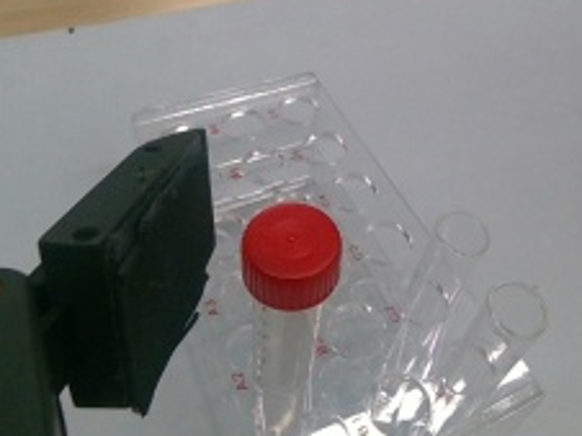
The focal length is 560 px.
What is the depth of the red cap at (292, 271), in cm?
11.7
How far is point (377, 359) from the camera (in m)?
0.16
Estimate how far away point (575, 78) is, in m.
0.39
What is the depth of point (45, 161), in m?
0.29
